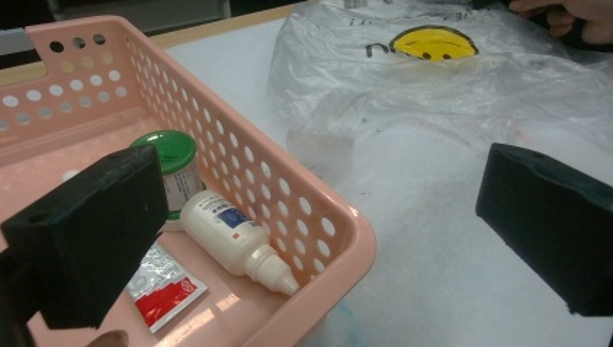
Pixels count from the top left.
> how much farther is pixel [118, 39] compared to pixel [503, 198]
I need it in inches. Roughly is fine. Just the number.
7
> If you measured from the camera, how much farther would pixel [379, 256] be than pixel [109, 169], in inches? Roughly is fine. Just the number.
5
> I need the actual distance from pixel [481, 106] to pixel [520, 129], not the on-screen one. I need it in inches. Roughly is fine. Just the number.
2
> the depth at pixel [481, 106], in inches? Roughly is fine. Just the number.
13
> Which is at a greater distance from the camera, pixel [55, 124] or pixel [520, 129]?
pixel [520, 129]
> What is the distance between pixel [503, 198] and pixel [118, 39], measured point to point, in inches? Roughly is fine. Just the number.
12
